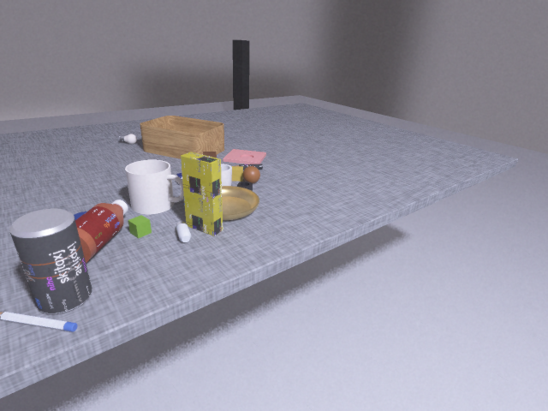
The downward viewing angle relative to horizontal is 27 deg.
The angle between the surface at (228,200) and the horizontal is 1 deg.
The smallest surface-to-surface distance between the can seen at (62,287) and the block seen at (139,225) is 127 millimeters.
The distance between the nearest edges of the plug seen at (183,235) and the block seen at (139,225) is 44 millimeters.
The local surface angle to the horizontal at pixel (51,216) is 0 deg.
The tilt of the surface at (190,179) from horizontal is 90 deg.
